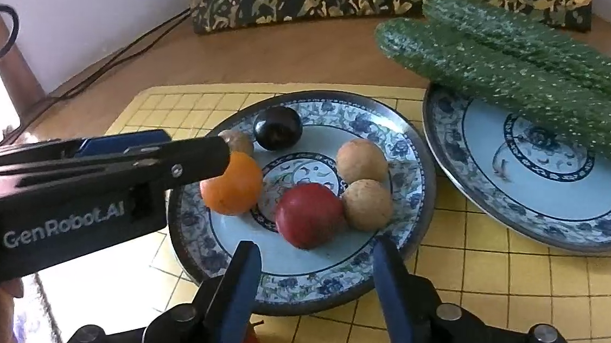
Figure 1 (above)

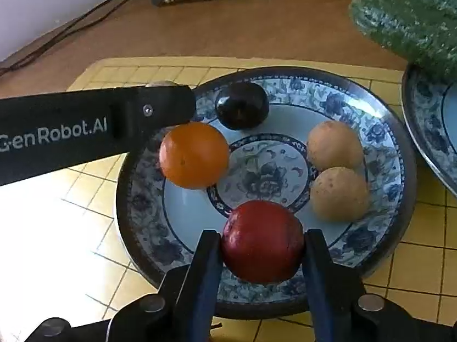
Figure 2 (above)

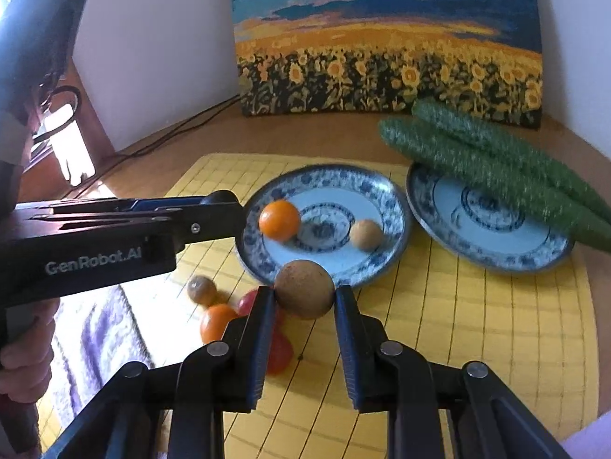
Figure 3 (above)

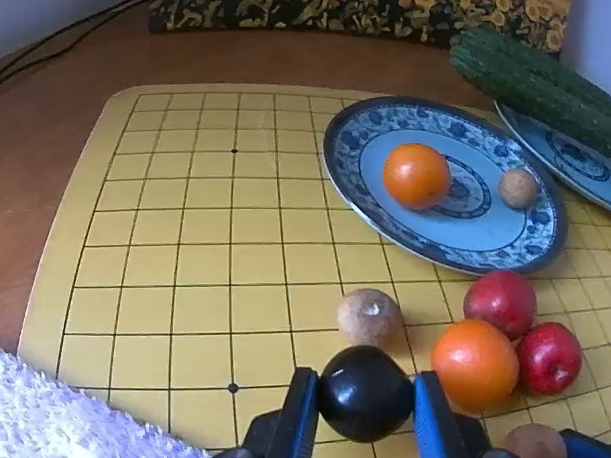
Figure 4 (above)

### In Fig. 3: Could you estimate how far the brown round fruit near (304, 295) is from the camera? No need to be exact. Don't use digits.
Four inches.

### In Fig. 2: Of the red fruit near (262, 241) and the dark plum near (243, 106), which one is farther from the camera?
The dark plum.

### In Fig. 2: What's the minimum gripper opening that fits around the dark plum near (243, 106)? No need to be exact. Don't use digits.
One inch.

